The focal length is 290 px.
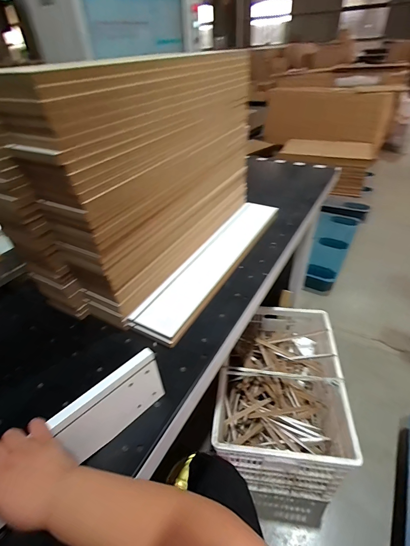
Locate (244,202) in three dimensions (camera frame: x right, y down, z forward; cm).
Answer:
(14.3, -25.7, 106.0)

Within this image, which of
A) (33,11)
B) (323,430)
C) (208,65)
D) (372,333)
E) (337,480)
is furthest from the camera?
(372,333)

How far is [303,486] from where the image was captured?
3.562ft

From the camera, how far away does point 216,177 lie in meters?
0.832

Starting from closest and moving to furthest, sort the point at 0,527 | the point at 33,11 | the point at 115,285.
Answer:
the point at 0,527 < the point at 115,285 < the point at 33,11

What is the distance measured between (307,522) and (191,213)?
1.237m

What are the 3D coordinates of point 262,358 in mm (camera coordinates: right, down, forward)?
(264, 391, 1334)

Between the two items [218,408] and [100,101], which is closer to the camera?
[100,101]

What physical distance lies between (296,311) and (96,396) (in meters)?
1.208

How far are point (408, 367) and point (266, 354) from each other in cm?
80.6

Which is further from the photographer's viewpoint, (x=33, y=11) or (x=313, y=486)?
(x=313, y=486)

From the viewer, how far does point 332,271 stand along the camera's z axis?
6.310 feet

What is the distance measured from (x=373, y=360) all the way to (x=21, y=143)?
172.3 cm

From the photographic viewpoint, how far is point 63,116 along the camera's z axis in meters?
0.398

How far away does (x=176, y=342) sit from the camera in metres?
0.635

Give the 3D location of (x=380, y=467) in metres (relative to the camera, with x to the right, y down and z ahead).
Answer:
(0.742, 0.823, 1.232)

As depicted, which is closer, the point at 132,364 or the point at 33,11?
the point at 132,364

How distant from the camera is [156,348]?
63.8 centimetres

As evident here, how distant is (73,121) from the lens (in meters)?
0.418

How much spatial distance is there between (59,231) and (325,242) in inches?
78.68

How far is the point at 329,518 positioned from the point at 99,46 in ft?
6.356

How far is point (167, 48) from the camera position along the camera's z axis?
112.4cm

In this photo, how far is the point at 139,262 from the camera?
0.656 m
